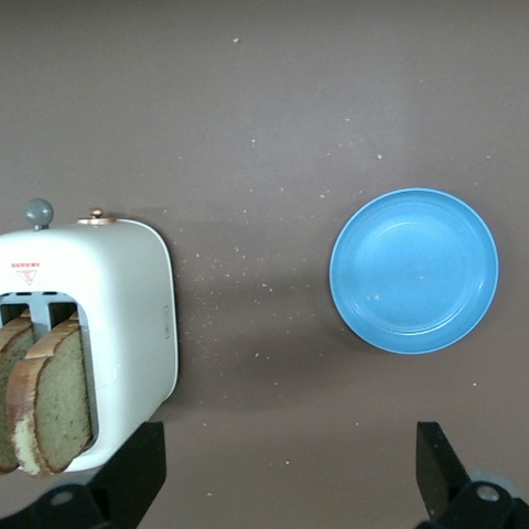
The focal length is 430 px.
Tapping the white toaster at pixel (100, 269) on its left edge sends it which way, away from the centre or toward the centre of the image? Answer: toward the centre
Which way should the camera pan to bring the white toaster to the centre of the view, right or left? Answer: left
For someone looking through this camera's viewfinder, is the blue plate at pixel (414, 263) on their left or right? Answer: right
